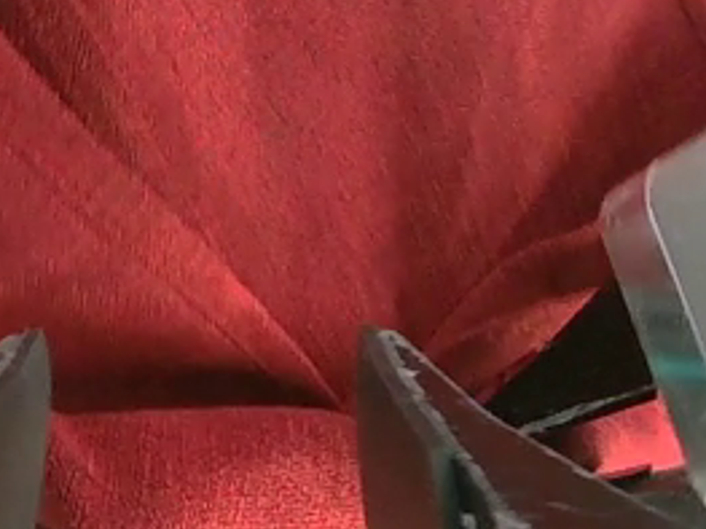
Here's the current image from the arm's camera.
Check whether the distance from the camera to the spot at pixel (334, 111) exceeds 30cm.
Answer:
No
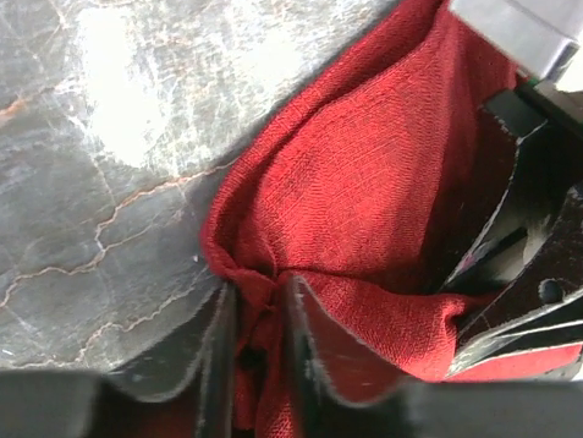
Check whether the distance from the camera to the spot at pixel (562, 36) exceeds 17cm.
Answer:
No
